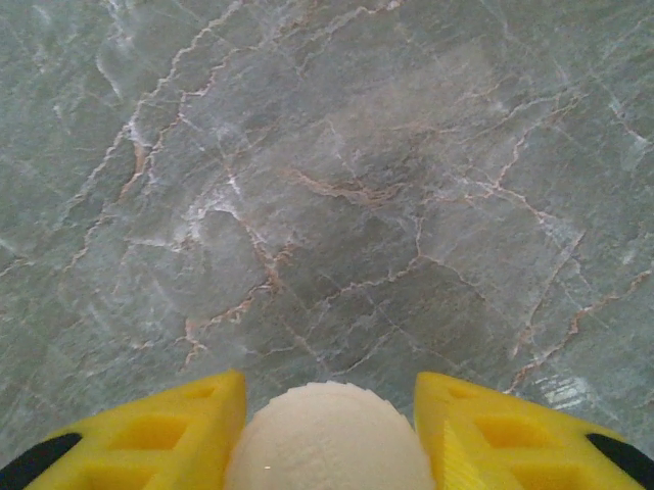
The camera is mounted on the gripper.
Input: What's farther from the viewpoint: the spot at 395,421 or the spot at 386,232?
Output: In terms of distance to the camera, between the spot at 395,421 and the spot at 386,232 the larger belongs to the spot at 386,232.
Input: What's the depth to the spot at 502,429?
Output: The spot at 502,429 is at a depth of 0.071 meters.
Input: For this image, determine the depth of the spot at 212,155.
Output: By my estimate, the spot at 212,155 is 0.107 meters from the camera.
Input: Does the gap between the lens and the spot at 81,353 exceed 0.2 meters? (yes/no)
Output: no
